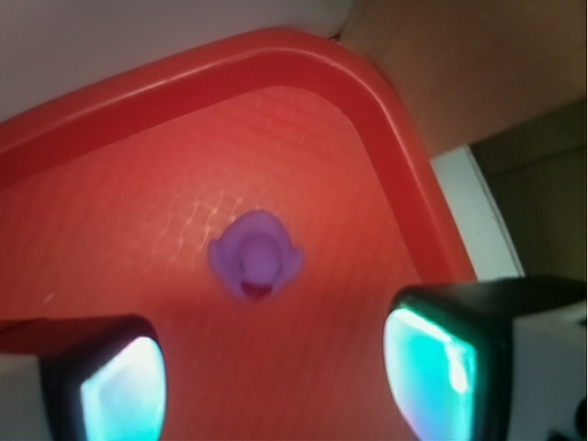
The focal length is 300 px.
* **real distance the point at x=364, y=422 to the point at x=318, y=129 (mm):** 129
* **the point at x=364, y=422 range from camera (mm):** 125
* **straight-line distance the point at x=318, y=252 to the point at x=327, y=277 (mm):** 12
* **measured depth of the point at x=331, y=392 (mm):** 125
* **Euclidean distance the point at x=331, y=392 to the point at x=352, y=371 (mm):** 12
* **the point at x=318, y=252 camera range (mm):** 129
